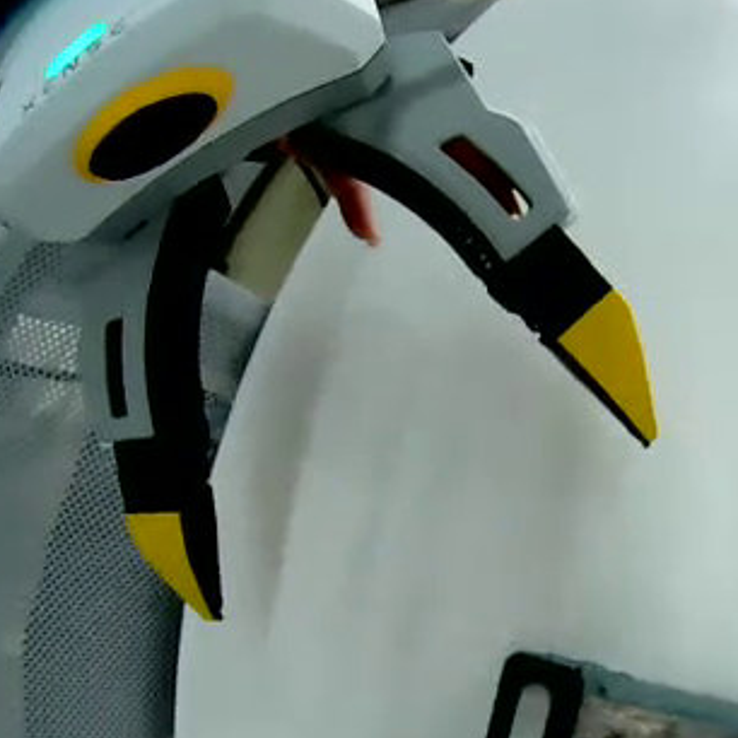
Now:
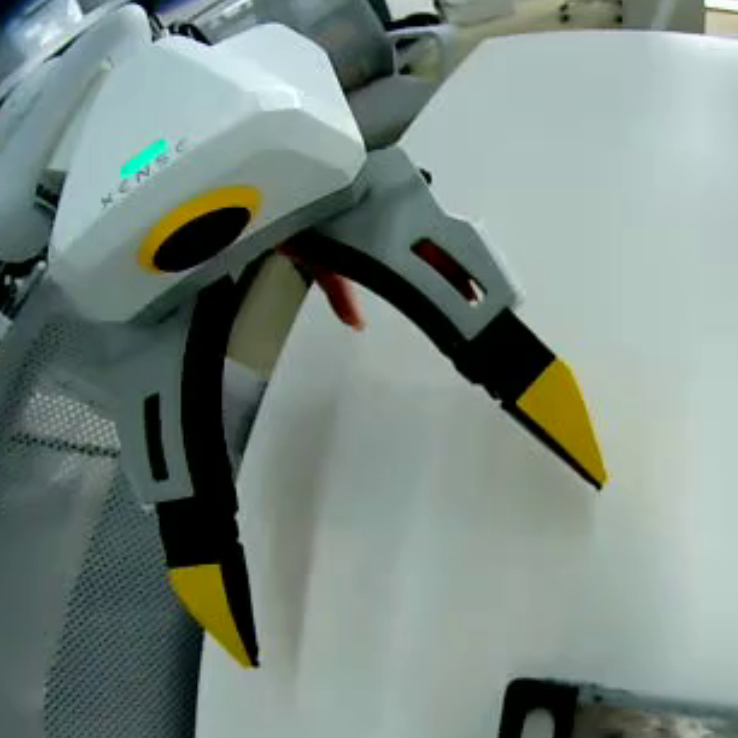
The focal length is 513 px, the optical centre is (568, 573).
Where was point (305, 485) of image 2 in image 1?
[302, 425]
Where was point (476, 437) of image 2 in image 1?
[492, 389]
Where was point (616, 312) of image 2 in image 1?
[655, 269]
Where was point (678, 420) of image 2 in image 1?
[710, 396]
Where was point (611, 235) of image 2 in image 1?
[656, 185]
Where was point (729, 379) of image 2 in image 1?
out of view
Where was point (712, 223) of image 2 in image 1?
out of view
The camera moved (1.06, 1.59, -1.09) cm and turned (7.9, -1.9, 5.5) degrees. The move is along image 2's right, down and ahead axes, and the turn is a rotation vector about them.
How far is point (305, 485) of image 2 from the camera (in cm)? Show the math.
Same point in image 1: (302, 425)
Lens distortion: too large to triangulate
Estimated depth ≈ 22.2 cm
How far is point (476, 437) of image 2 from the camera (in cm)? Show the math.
Same point in image 1: (492, 389)
Lens distortion: too large to triangulate
Estimated depth ≈ 21.7 cm
